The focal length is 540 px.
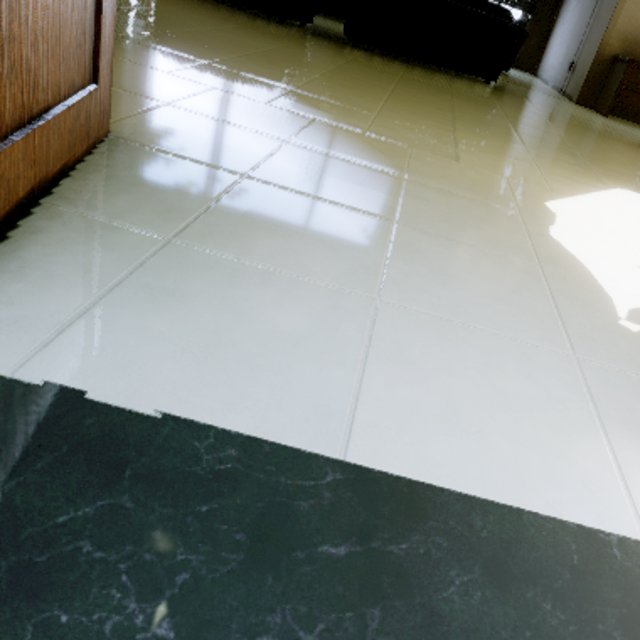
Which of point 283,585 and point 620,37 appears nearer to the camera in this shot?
point 283,585

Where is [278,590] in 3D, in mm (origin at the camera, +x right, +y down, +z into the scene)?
(-40, 308, 674)

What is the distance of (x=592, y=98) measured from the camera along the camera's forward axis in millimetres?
7283

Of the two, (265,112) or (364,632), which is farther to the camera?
(265,112)

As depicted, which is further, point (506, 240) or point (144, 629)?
point (506, 240)

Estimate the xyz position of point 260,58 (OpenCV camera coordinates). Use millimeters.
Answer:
(-394, -1821, 3667)

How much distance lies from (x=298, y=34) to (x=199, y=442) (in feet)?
18.5

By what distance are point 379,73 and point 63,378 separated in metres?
4.45

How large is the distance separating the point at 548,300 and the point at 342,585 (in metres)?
1.07

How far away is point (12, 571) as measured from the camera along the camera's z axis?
0.65m

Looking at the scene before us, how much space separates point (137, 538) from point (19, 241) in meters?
0.73

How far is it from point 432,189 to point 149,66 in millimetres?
1561

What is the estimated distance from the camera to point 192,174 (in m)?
1.66

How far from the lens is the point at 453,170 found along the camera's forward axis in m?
2.42

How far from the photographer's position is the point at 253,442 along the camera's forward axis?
85 cm

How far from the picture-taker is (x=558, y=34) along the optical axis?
9.51 metres

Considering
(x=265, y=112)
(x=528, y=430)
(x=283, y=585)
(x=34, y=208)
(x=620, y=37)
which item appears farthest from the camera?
(x=620, y=37)

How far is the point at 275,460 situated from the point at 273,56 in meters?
3.74

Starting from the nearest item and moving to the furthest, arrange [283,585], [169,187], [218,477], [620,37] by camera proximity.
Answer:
[283,585] → [218,477] → [169,187] → [620,37]

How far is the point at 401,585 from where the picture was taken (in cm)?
70

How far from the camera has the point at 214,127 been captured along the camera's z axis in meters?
2.10

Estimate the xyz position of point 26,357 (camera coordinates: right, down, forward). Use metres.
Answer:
(-0.43, 0.05, 0.91)

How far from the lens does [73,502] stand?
2.38ft
